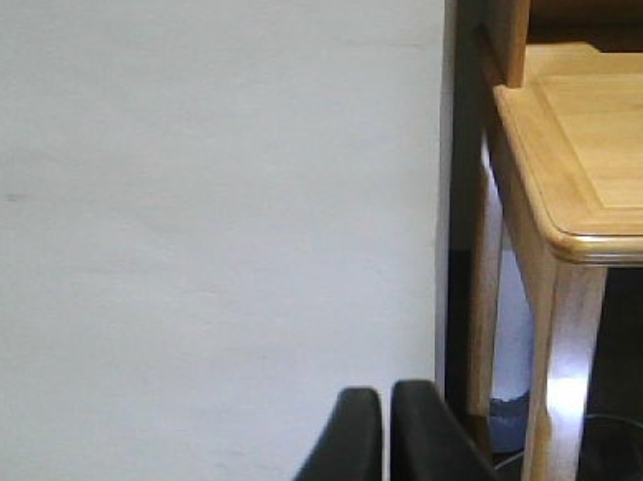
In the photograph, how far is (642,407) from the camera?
4.769 feet

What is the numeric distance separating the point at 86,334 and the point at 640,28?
0.74 meters

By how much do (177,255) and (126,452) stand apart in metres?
0.31

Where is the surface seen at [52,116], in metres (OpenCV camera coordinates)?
(-0.267, -0.124, 0.842)

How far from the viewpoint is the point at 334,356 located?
0.98 metres

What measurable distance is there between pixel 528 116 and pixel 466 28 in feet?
0.92

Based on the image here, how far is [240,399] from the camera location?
40.17 inches

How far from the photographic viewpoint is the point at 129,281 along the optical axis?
94.0 centimetres

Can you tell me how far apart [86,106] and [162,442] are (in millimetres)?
453

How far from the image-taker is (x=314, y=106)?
82.0 centimetres

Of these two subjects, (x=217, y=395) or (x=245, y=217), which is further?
(x=217, y=395)

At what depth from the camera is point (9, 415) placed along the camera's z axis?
3.448 ft

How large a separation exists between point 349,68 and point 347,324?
0.31 meters

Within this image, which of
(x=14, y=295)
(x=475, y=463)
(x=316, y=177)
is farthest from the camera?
(x=14, y=295)

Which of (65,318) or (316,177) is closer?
(316,177)

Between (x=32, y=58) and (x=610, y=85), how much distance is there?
1.846ft

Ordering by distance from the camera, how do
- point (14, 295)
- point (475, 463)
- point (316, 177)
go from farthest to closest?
point (14, 295) > point (316, 177) > point (475, 463)

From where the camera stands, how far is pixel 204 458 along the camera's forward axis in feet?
3.52

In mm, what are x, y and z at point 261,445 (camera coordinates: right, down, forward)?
(-75, 263, 1060)

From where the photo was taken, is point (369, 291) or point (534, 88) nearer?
point (534, 88)

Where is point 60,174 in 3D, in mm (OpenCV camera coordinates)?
(-269, -69, 876)

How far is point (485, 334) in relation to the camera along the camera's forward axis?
3.923 ft

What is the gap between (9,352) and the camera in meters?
1.00
